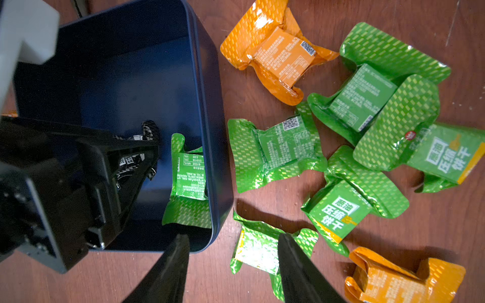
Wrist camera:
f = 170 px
Query: How far does the TCP still need to travel forward to reach the level of the orange packet at (x=266, y=43), in m?
Result: 0.106 m.
Query: Give the two-axis move, ignoring depth, that centers the gripper on the orange packet at (x=266, y=43). In m, please.
Result: 0.025 m right, 0.099 m up.
Query: Estimate the left/right move needed to align the gripper with the green cookie packet at (x=187, y=210). In m, please.
Result: 0.048 m left.
Query: 0.04 m forward along the gripper axis — would that still leave it short of the green cookie packet at (x=187, y=210)? Write 1 for yes and 0 for no.
Result: 1
